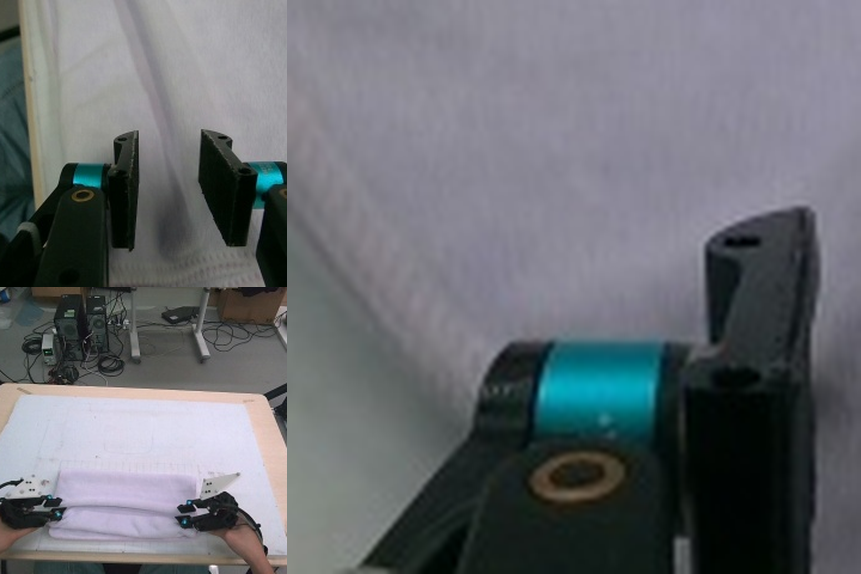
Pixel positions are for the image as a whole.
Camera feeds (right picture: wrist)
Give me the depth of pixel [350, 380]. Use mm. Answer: 134 mm
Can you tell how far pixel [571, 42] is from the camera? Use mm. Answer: 143 mm
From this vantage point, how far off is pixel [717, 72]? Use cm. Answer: 14.1 cm
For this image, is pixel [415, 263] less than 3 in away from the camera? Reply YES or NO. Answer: NO
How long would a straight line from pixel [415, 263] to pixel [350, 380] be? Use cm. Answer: 2.3 cm
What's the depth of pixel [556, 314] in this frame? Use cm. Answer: 11.7 cm
